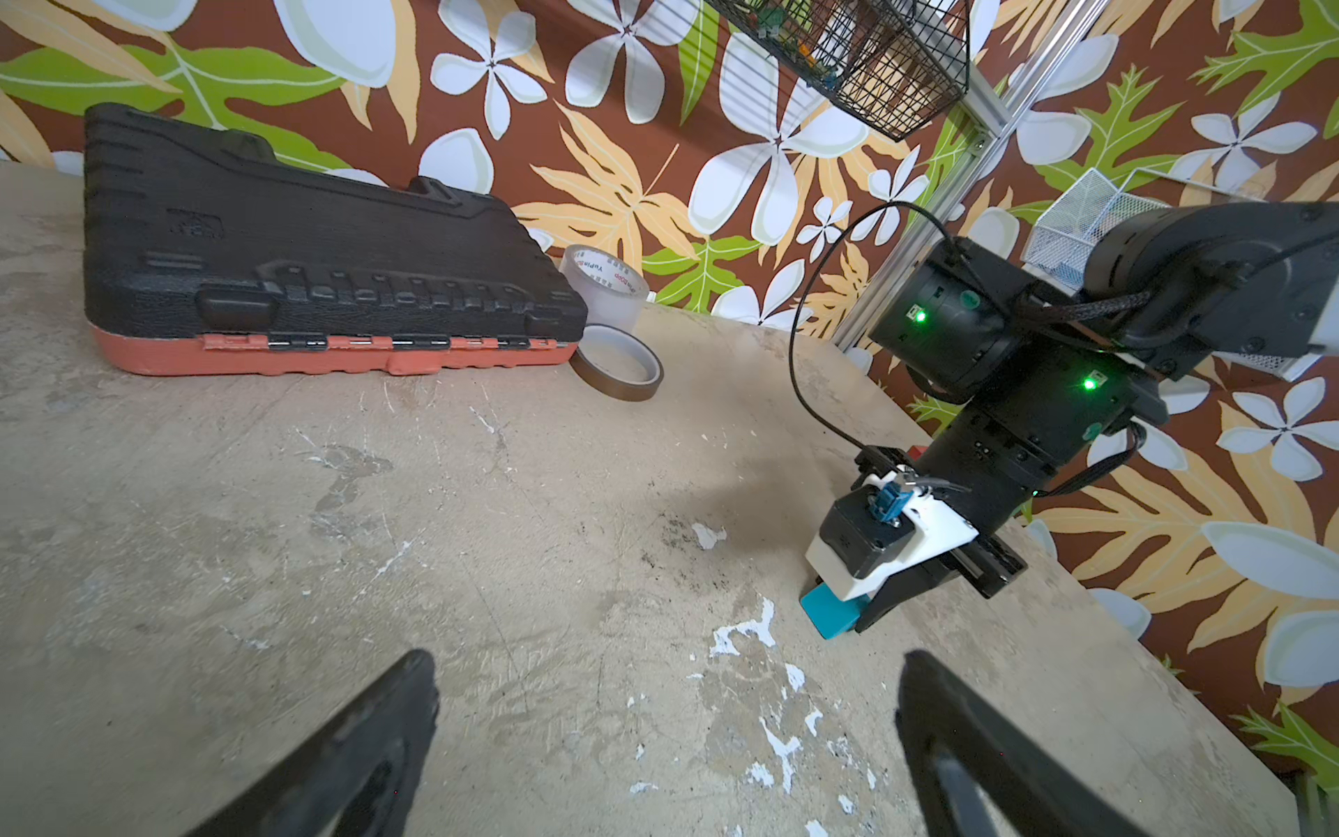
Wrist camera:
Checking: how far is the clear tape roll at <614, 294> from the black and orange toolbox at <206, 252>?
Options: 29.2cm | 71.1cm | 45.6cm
29.2cm
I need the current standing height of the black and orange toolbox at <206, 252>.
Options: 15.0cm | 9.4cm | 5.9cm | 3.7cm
5.9cm
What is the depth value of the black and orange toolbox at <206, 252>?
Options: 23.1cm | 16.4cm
23.1cm
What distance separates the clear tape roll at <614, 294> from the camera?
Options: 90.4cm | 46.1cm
46.1cm
